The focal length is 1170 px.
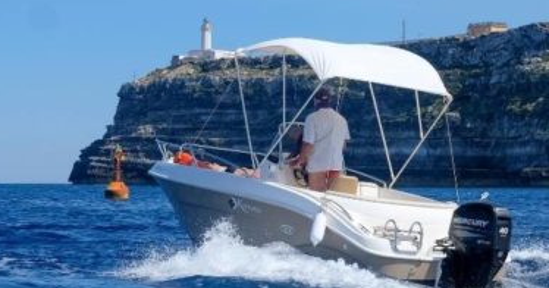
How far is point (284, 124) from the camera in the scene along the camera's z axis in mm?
18066

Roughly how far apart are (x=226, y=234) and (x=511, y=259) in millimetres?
5919

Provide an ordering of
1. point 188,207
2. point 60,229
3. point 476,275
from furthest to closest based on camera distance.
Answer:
point 60,229 > point 188,207 > point 476,275

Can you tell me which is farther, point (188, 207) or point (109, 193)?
point (109, 193)

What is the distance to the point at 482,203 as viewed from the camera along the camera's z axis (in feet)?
51.7

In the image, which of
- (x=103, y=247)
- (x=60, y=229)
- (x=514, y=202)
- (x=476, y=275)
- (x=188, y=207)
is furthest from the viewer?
(x=514, y=202)

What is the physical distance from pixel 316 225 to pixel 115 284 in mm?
2824

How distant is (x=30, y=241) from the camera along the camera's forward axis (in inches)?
978

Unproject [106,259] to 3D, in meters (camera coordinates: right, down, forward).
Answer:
(-2.93, 2.01, 20.55)

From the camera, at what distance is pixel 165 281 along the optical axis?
16079mm

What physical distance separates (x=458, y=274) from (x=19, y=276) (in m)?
6.23

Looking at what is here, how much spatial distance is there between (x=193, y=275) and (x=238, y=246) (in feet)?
3.25

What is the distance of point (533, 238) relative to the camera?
1098 inches

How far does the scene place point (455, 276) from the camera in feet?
51.2

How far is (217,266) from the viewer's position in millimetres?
16782

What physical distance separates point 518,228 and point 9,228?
13818 mm

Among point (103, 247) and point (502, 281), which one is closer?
point (502, 281)

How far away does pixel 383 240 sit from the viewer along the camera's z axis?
15.7 meters

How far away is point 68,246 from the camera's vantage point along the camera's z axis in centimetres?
2375

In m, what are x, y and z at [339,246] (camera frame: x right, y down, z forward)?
(0.88, 1.37, 15.82)

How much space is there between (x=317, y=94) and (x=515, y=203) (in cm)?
4106

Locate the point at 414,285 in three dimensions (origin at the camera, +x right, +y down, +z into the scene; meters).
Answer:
(1.84, 1.85, 15.48)

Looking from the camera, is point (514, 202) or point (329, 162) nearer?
point (329, 162)
